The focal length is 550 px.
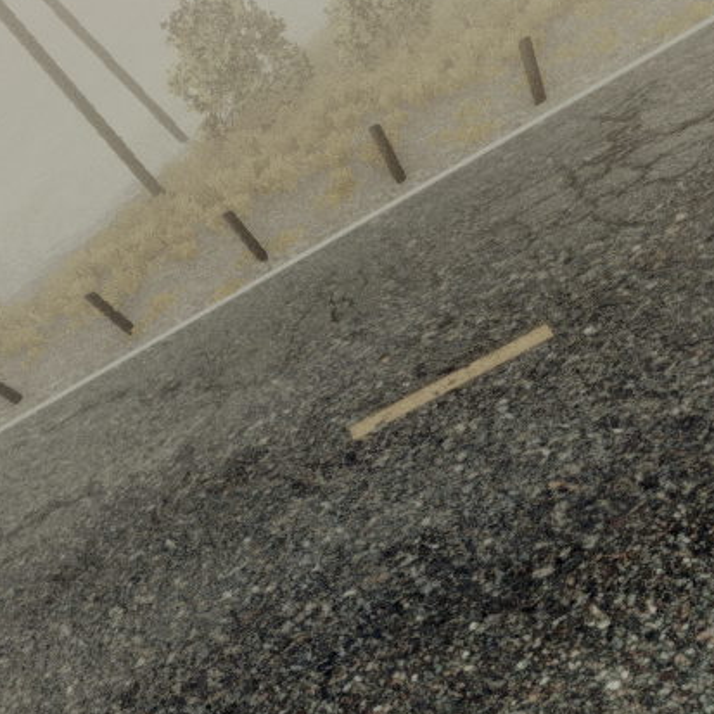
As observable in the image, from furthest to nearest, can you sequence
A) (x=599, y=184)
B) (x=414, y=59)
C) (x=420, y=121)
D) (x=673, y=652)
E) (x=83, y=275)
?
1. (x=83, y=275)
2. (x=414, y=59)
3. (x=420, y=121)
4. (x=599, y=184)
5. (x=673, y=652)

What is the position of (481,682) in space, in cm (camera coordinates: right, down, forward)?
(87, 223, 396)

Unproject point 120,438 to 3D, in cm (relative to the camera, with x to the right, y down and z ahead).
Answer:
(-313, 105, 759)

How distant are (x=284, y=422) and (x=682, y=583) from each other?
4.00 meters

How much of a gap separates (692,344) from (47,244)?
16.2m

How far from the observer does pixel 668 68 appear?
690cm

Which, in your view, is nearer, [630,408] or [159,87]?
[630,408]

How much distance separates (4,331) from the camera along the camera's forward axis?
12.6 metres

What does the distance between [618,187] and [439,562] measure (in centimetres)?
445

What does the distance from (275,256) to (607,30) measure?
6539 mm

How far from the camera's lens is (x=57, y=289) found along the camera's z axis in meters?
12.0

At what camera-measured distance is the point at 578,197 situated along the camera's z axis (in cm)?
618

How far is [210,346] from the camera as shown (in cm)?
796

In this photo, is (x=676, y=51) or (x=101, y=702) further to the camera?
(x=676, y=51)

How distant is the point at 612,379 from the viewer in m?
4.70

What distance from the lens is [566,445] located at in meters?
4.57

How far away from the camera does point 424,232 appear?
7207 millimetres

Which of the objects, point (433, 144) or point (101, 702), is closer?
point (101, 702)

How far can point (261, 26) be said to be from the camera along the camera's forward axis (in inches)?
455

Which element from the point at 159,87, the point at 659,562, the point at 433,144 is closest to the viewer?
the point at 659,562

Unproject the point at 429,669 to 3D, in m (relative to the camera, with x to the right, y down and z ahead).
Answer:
(0.54, 2.25, 4.15)

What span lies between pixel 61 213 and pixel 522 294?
16.0m

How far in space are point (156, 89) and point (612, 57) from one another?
763 inches
